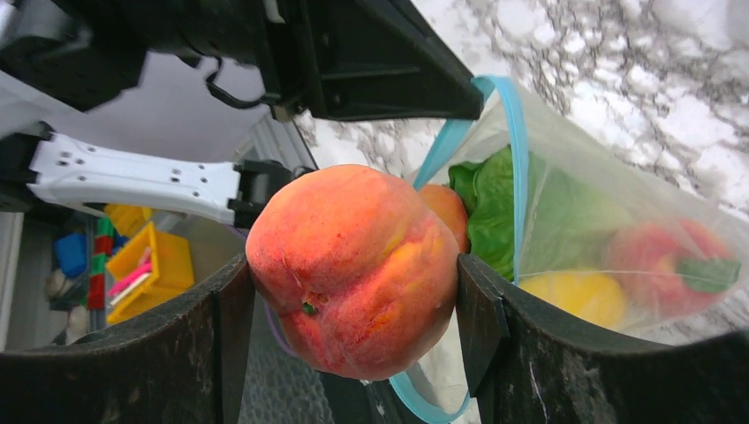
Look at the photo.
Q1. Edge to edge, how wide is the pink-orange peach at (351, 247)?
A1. 7.1 cm

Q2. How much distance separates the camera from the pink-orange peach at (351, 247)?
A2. 11.3 cm

